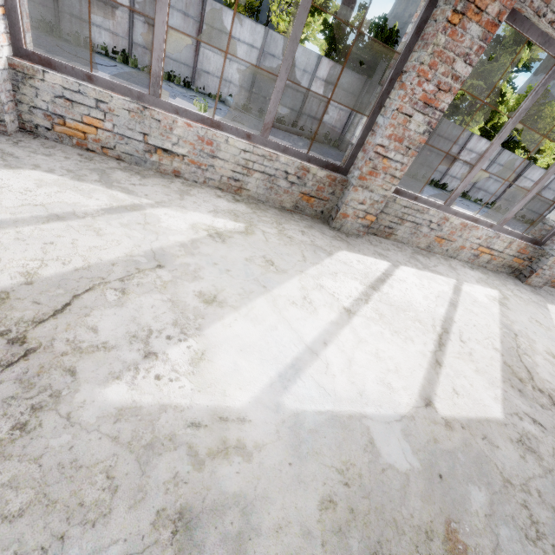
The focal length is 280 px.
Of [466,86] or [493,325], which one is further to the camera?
[466,86]

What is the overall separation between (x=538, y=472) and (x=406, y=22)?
9900cm

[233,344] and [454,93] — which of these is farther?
[454,93]

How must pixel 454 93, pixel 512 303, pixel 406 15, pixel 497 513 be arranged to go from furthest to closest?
pixel 406 15 → pixel 512 303 → pixel 454 93 → pixel 497 513

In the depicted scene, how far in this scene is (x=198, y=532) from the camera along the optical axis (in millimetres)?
1185

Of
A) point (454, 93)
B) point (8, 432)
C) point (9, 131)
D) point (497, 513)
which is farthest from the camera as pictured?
point (454, 93)

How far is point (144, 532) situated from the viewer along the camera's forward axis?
1.13 m

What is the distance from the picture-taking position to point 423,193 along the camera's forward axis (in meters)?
16.1

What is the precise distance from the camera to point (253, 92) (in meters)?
15.4

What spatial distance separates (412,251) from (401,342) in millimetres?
2551

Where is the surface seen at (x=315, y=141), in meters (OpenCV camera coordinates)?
(2.20, -7.92, 16.19)

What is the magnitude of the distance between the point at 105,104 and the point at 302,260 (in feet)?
8.98

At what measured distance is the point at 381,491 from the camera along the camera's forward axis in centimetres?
158

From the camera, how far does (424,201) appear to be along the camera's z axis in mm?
4445

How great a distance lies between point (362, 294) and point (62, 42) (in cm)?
1724

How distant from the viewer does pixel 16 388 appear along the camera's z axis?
1.33m

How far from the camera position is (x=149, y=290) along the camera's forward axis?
2062mm

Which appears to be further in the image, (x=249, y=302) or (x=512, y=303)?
(x=512, y=303)

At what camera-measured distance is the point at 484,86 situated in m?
18.4

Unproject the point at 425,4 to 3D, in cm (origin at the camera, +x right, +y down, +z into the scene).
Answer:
(156, -287, 292)

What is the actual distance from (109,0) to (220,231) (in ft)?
55.0

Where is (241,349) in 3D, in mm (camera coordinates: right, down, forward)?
(-254, 512, 1962)

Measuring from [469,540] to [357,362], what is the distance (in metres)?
1.14
